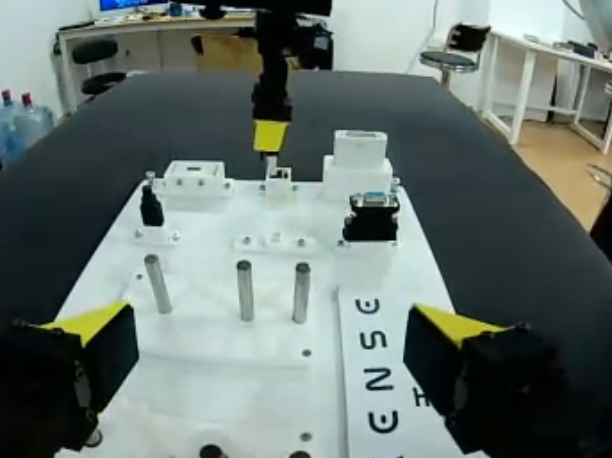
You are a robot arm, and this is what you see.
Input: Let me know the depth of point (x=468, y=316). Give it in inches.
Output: ~9.0 in.
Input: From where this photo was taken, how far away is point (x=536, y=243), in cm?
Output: ~29.1 cm.
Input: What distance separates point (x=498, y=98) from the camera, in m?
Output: ~2.721 m.
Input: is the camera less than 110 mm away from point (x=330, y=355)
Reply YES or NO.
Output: NO.
